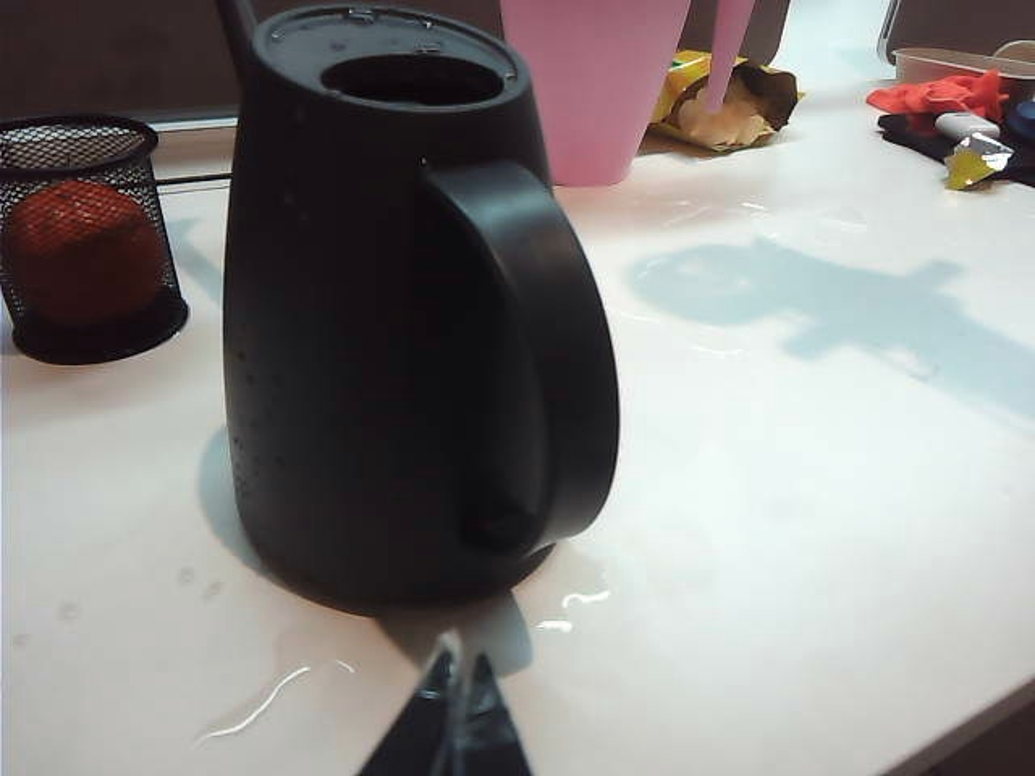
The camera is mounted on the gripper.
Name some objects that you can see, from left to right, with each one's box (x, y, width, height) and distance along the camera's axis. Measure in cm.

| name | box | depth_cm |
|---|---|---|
| black mesh cup | [0, 115, 188, 249] | 35.3 |
| red ball | [0, 179, 165, 148] | 34.6 |
| black pitcher | [220, 0, 398, 608] | 20.5 |
| pink plastic pitcher | [501, 0, 190, 186] | 55.5 |
| crumpled foil wrapper | [650, 50, 151, 102] | 75.6 |
| red cloth | [867, 70, 141, 51] | 80.9 |
| black cloth | [878, 113, 157, 73] | 79.0 |
| crumpled foil wrapper | [944, 133, 70, 58] | 65.9 |

